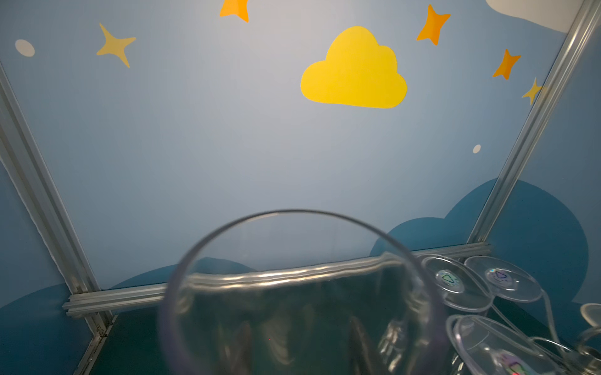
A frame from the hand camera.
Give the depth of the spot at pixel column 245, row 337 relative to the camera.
Around 8.2 centimeters
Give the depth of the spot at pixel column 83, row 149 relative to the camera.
Around 37.2 centimeters
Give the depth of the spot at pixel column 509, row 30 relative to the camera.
Around 53.3 centimeters
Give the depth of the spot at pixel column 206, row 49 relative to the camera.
Around 37.8 centimeters
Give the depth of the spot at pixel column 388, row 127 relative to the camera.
Around 53.1 centimeters
